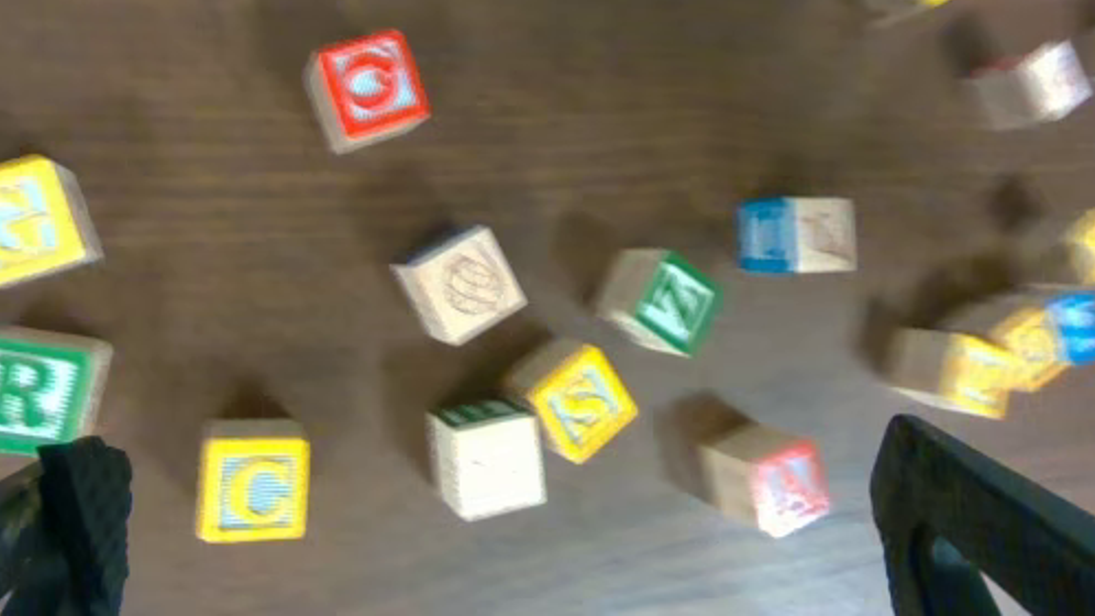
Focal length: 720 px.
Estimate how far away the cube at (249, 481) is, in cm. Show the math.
True span ≈ 3.2 cm
Edge pixels: (201, 481), (308, 481)
Span in pixels = 308 − 201 = 107 px
Depth = focal length × true span ÷ span in pixels = 720 × 3.2 ÷ 107 = 21.5 cm
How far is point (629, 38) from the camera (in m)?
0.30
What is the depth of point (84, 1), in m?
0.24
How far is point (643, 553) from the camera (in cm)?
28.9
